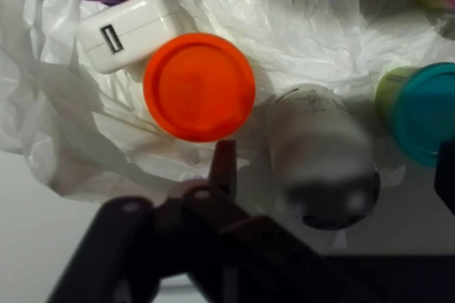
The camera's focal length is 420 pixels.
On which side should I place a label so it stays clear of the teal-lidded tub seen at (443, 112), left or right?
left

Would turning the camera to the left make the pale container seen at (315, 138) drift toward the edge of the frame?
yes

